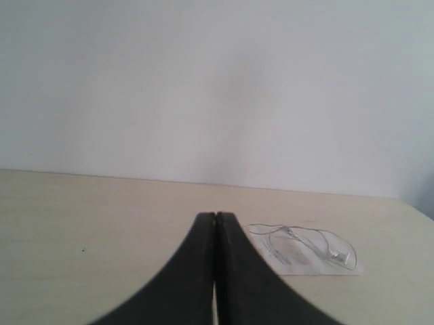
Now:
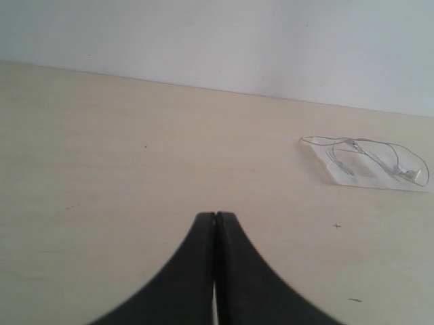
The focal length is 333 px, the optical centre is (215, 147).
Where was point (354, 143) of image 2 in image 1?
[289, 230]
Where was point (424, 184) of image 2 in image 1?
[353, 267]
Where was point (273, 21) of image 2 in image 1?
[210, 121]
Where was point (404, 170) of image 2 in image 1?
[335, 254]
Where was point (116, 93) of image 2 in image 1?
[56, 192]
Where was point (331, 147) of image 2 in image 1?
[268, 235]
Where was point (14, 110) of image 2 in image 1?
out of view
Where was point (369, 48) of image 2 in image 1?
[295, 141]
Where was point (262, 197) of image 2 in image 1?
hidden
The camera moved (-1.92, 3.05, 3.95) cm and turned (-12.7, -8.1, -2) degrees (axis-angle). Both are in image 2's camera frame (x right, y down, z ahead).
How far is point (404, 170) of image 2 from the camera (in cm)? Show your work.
In image 1: (335, 254)
Lens distortion: small
With the camera's turn undone = (335, 254) rotated by (12.7, 8.1, 2) degrees = (382, 186)
Disparity in x = 382 - 404 = -22 px
Pixels from centre = 382 - 215 = 167 px
Depth = (focal length × move right - pixels from centre × move ahead) / disparity = (333 × (-1.92) - 167 × 3.95) / (-22) = (-639.36 - 659.65) / (-22) = -1299.01 / (-22) = 59.0 cm
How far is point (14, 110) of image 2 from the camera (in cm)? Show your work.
In image 1: out of view, so can't triangulate
Depth by eye ≈ 46.9 cm
